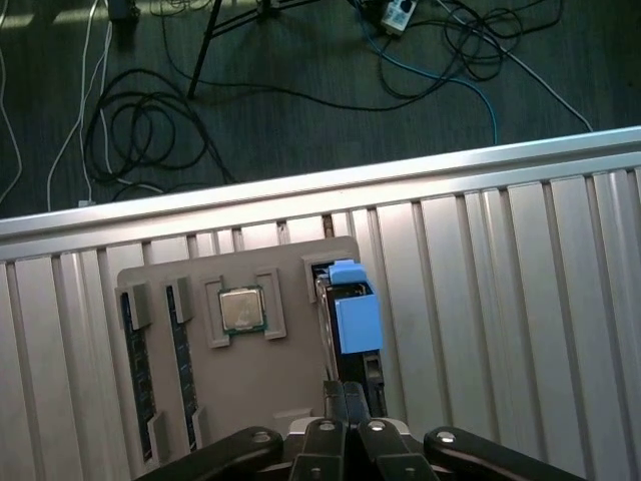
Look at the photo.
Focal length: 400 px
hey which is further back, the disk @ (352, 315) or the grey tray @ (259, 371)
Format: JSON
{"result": "grey tray"}

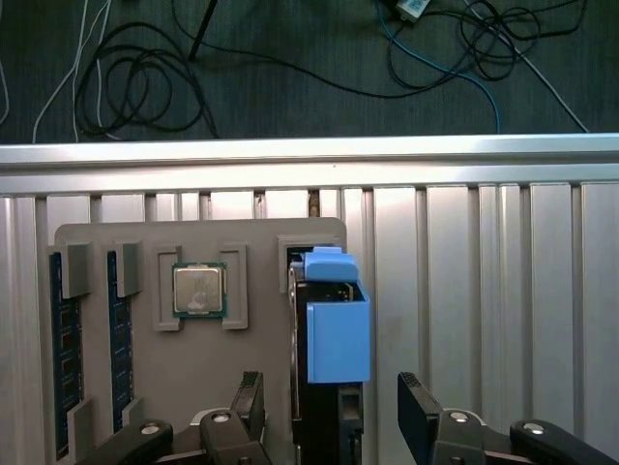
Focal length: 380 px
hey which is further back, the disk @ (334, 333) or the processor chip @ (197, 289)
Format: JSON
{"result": "processor chip"}

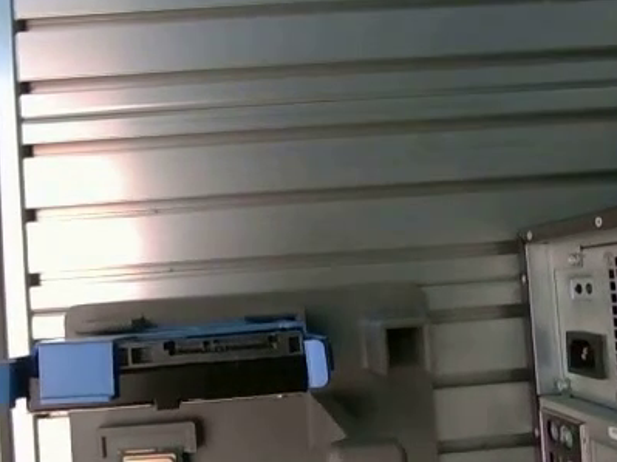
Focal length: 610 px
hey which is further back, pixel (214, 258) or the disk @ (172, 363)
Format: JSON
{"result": "pixel (214, 258)"}

